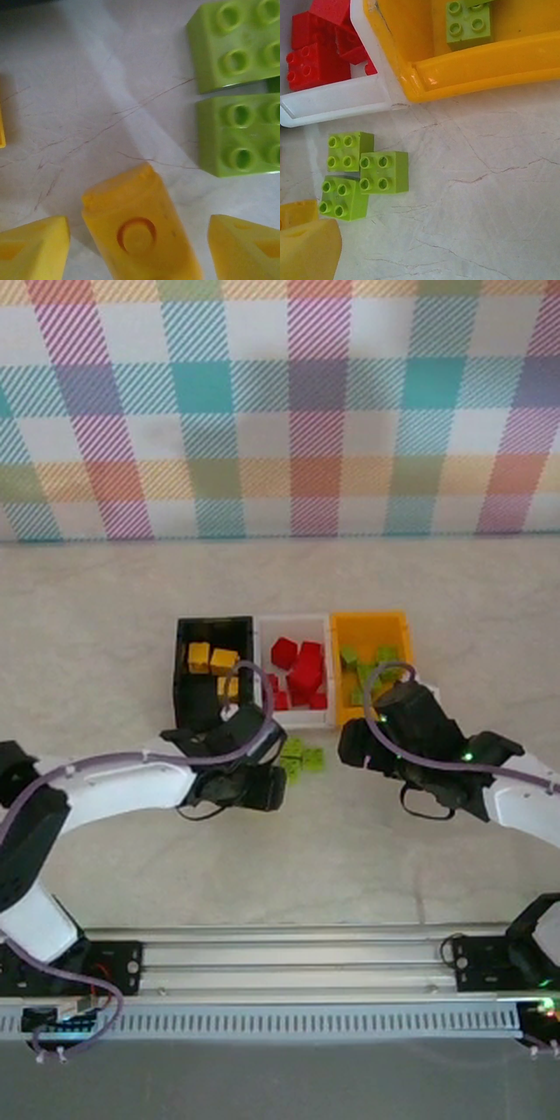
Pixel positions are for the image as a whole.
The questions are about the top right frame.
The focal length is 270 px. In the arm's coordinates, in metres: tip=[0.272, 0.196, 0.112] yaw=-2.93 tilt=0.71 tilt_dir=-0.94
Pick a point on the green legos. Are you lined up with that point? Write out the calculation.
Green legos: pixel (384, 171)
Where the gripper would land if lowered straight down: (501, 206)
Error right in the picture ≈ -0.082 m
Error up in the picture ≈ 0.025 m
Picture right, in the arm's axes = (cos(yaw), sin(yaw)) = (cos(-2.93), sin(-2.93)) = (-0.978, -0.210)
Picture up, in the arm's axes = (-sin(yaw), cos(yaw)) = (0.210, -0.978)
Move = error right * picture right + error up * picture up = -0.082 * (-0.978, -0.210) + 0.025 * (0.210, -0.978) = (0.085, -0.007) m
Target = tip + move = (0.272, 0.196) + (0.085, -0.007) = (0.357, 0.189) m
Distance to move = sqrt(0.085^2 + (-0.007)^2) = 0.085 m
Lined up (within 0.02 m)? 0.085 >= 0.02, so no
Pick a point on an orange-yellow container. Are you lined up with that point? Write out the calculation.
Orange-yellow container: pixel (500, 58)
Where the gripper would land if lowered straight down: (501, 206)
Error right in the picture ≈ 0.010 m
Error up in the picture ≈ 0.087 m
Picture right, in the arm's axes = (cos(yaw), sin(yaw)) = (cos(-2.93), sin(-2.93)) = (-0.978, -0.210)
Picture up, in the arm's axes = (-sin(yaw), cos(yaw)) = (0.210, -0.978)
Move = error right * picture right + error up * picture up = 0.010 * (-0.978, -0.210) + 0.087 * (0.210, -0.978) = (0.008, -0.087) m
Target = tip + move = (0.272, 0.196) + (0.008, -0.087) = (0.280, 0.109) m
Distance to move = sqrt(0.008^2 + (-0.087)^2) = 0.087 m
Lined up (within 0.02 m)? 0.087 >= 0.02, so no
